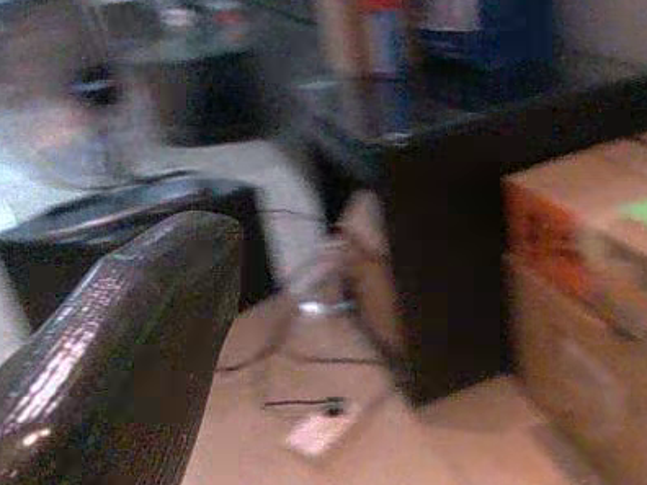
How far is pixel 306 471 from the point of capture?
3.304 ft

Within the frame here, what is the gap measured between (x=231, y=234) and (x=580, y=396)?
90.4cm

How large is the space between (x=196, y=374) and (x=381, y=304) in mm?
971

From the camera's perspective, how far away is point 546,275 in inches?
35.39

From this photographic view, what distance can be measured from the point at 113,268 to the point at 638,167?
0.92 meters

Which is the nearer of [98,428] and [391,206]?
[98,428]

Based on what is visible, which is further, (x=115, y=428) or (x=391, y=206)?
(x=391, y=206)

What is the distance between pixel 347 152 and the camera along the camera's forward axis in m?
0.97

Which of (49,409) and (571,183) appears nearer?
(49,409)

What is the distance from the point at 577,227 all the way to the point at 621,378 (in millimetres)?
195

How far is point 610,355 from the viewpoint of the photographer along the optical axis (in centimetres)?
81.1

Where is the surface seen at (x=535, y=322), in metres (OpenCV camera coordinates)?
(0.308, 0.117, 0.955)

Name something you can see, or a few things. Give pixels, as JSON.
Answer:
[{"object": "dark cabinet", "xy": [461, 172]}]

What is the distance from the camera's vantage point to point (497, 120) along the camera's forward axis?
0.89m

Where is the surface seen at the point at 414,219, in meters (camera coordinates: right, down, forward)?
(0.125, -0.032, 0.913)

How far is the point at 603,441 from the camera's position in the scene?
0.88 meters

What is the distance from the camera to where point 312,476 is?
1.00 meters

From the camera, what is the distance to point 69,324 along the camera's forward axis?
0.241 ft
